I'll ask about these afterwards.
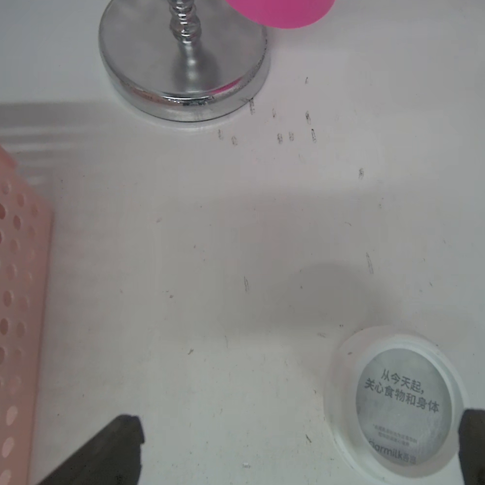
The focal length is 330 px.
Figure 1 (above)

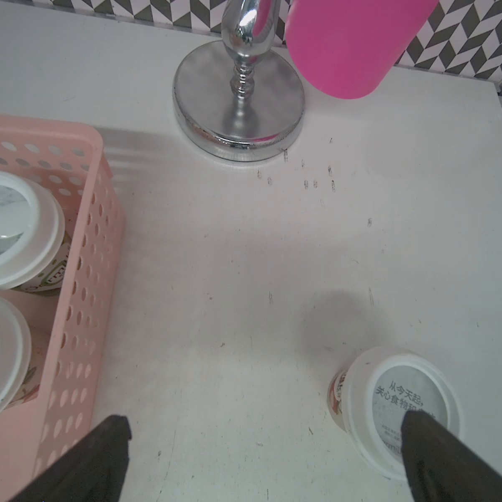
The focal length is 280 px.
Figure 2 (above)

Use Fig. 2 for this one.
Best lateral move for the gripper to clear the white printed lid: left.
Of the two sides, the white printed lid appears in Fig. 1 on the right.
